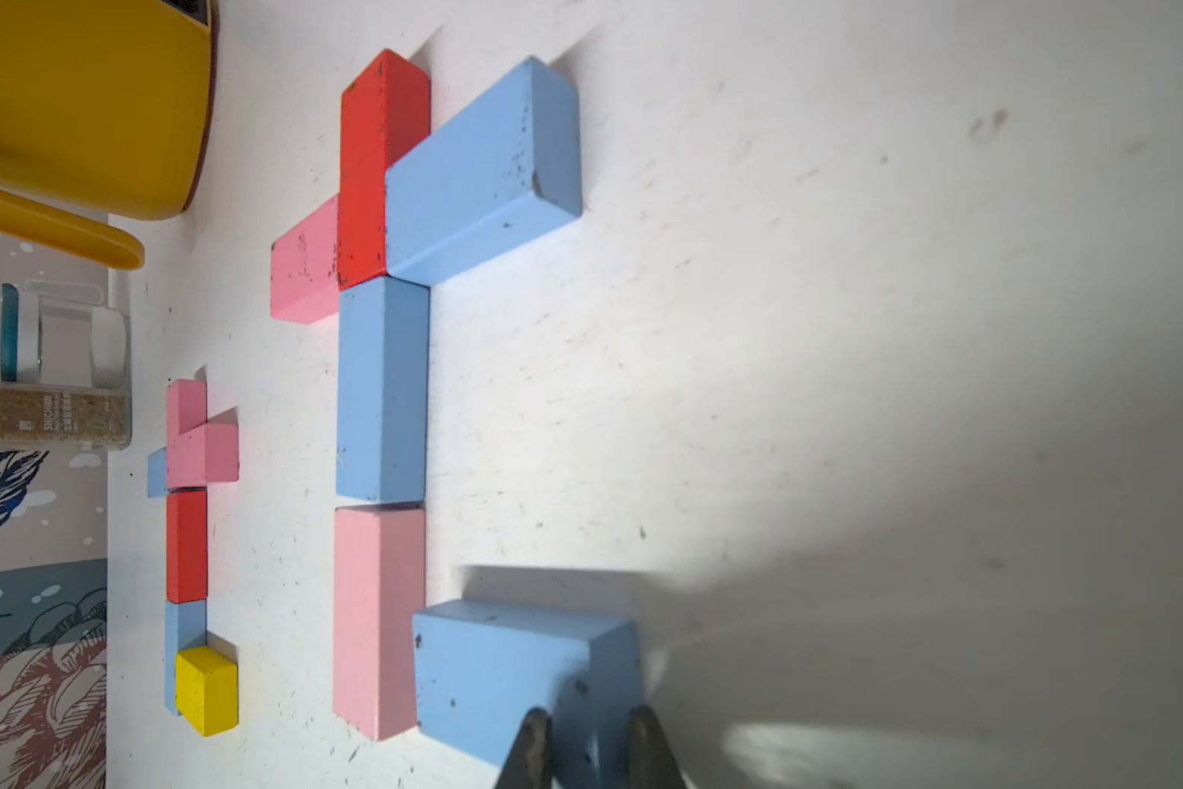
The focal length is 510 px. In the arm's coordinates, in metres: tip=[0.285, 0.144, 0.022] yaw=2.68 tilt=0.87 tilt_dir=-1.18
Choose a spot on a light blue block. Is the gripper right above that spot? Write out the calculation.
Light blue block: pixel (498, 680)
Going straight down, the gripper lands at: (592, 734)
Error right in the image ≈ -0.023 m
Error up in the image ≈ 0.004 m
Image right, in the arm's axes = (cos(yaw), sin(yaw)) = (cos(2.68), sin(2.68)) = (-0.895, 0.445)
Image up, in the arm's axes = (-sin(yaw), cos(yaw)) = (-0.445, -0.895)
Move = error right × image right + error up × image up = -0.023 × (-0.895, 0.445) + 0.004 × (-0.445, -0.895) = (0.019, -0.014) m
New position = tip + move = (0.285, 0.144) + (0.019, -0.014) = (0.304, 0.130) m
Distance to move = √(0.019² + (-0.014)²) = 0.024 m
Lined up (within 0.02 m)? 0.024 ≥ 0.02, so no
